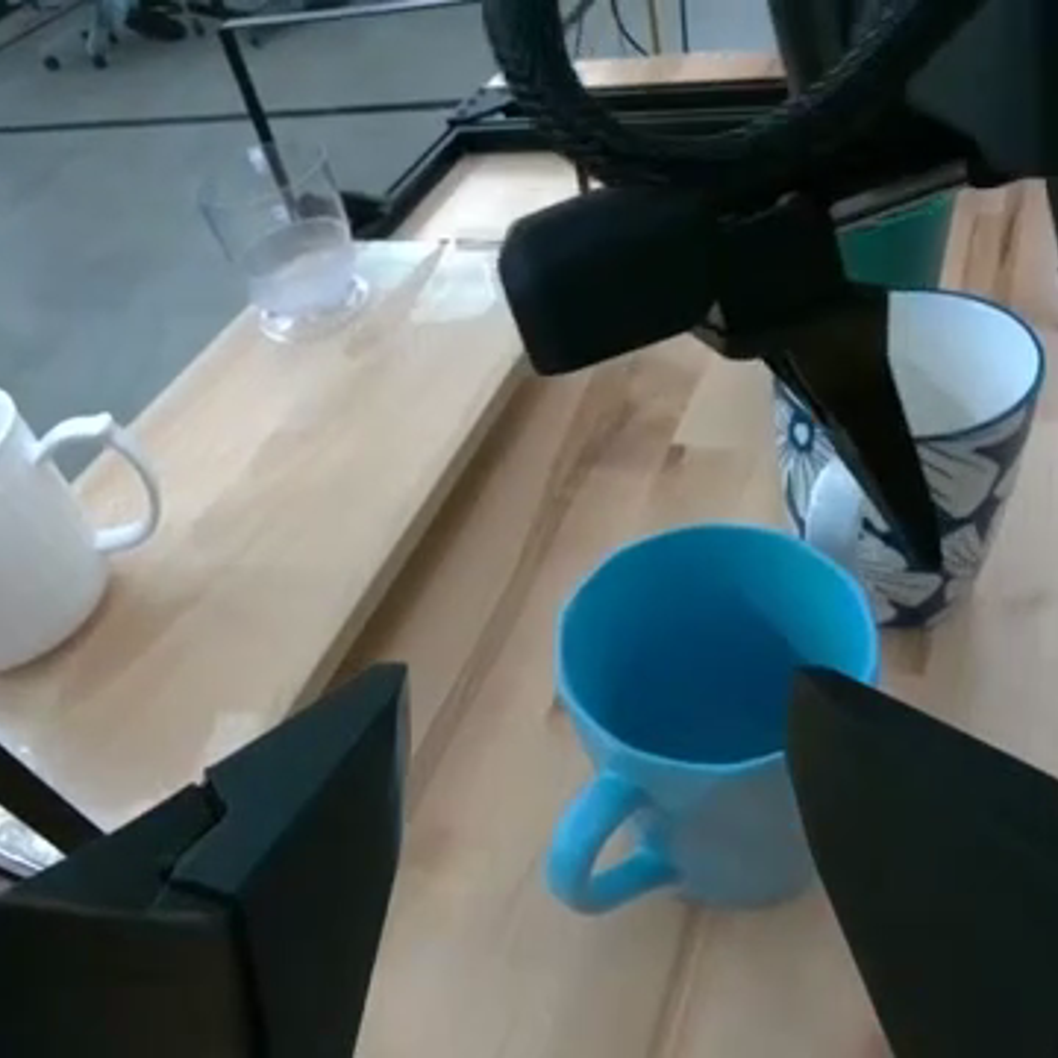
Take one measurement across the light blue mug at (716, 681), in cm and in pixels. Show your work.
True size ~ 11.6 cm
Edges: (705, 901), (724, 525)
Apparent size = sqrt((724 - 705)**2 + (901 - 525)**2) = 376 px
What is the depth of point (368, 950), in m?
0.089
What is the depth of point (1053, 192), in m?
0.212
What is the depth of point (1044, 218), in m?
0.540
